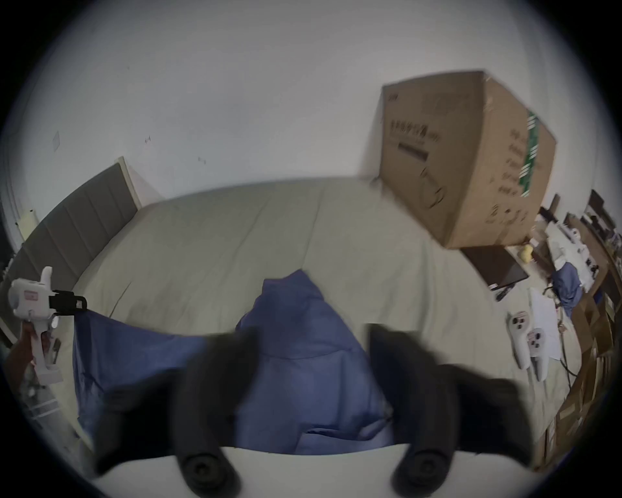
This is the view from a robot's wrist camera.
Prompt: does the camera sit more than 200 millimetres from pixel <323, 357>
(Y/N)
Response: Y

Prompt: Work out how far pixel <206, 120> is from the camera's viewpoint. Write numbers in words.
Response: six hundred fifty-five millimetres

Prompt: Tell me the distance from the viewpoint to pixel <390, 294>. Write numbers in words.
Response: three hundred thirty-seven millimetres

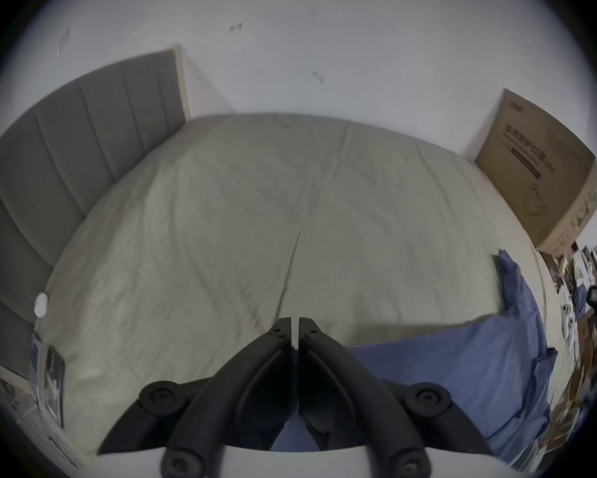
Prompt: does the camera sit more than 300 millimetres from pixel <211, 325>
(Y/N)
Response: N

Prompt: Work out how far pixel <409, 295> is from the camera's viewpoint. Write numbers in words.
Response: two hundred thirty-six millimetres

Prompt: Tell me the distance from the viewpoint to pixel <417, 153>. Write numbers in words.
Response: five hundred eighty-seven millimetres

